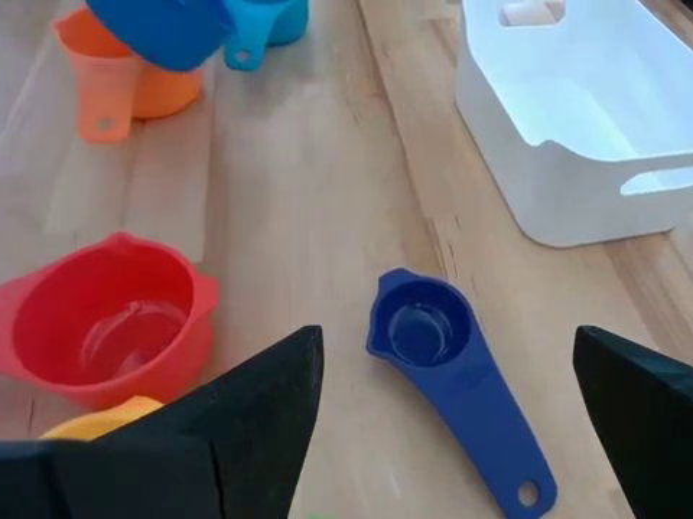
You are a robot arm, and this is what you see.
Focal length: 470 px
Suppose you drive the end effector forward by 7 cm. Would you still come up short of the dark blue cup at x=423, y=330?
yes
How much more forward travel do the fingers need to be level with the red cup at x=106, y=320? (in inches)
4.6
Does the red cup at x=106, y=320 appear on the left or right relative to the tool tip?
left
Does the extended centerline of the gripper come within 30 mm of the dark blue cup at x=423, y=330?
no
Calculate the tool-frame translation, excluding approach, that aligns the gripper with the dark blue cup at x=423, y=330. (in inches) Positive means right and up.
-0.2, -2.7
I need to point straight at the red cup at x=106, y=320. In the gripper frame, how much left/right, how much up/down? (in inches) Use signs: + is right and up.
-6.7, -2.2
